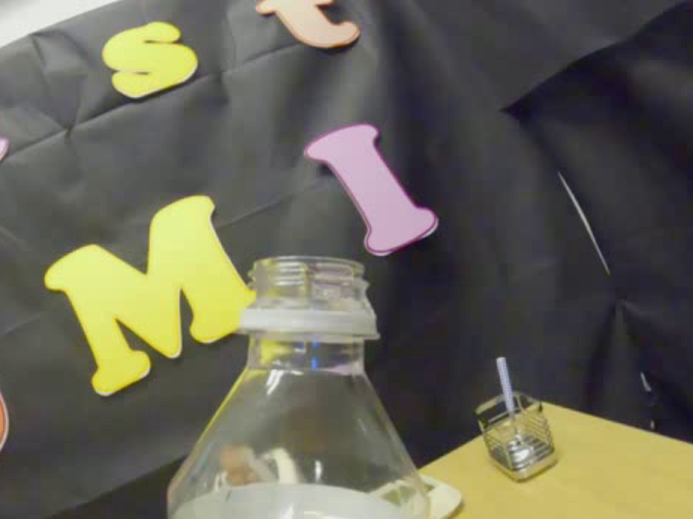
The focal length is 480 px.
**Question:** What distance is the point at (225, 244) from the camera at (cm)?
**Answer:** Approx. 84.0 cm.

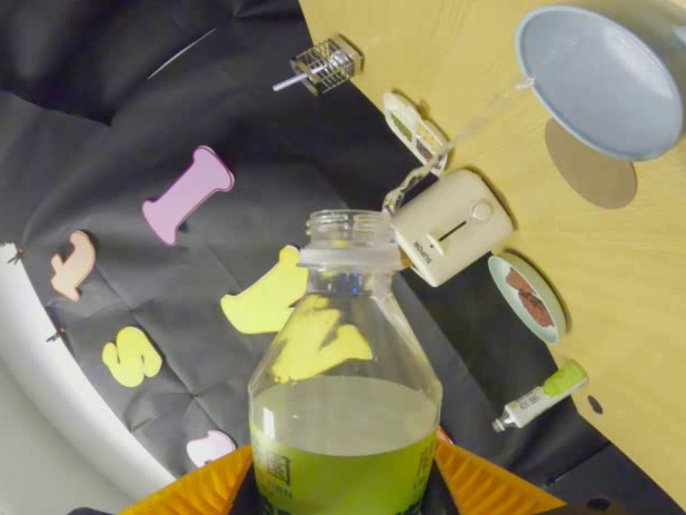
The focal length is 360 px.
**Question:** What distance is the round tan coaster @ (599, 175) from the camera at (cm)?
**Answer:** Approx. 26.1 cm.

